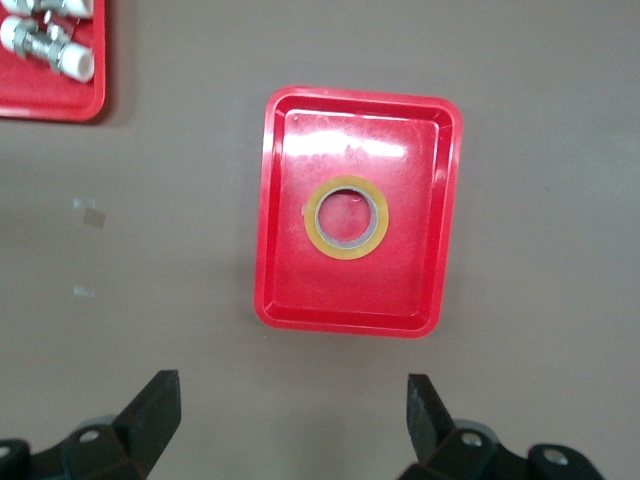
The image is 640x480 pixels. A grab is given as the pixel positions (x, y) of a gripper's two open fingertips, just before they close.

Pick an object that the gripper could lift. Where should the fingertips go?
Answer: [[358, 205], [382, 186]]

